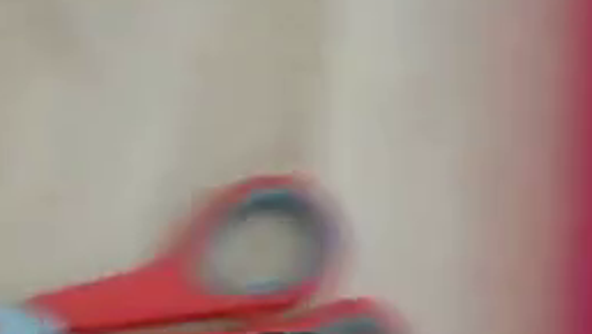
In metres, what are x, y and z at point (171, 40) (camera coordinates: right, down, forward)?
(-0.039, -0.039, 0.233)

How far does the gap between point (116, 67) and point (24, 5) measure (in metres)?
0.034

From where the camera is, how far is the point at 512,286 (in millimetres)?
237

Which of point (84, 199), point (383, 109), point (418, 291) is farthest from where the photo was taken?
point (383, 109)

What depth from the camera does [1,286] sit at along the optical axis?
0.190m

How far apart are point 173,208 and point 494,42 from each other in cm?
12.9

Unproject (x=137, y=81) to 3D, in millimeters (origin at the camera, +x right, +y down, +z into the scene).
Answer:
(-48, -25, 224)

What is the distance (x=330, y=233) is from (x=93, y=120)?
0.252 ft

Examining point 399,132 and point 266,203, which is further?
point 399,132

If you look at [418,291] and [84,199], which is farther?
[418,291]

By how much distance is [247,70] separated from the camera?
23.7 cm

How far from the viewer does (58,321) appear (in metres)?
0.186

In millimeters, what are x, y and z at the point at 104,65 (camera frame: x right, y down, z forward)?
(-58, -30, 223)

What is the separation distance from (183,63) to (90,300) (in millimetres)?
81

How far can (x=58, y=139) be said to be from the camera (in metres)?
0.210

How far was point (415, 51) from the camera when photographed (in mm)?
259

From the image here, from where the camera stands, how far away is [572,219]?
25.2 cm

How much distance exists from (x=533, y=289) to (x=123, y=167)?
0.131 meters

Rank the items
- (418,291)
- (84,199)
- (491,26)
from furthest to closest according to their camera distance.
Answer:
(491,26) > (418,291) > (84,199)

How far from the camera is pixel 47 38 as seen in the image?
0.725 feet

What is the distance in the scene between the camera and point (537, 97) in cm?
26.7

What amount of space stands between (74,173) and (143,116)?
0.028 metres
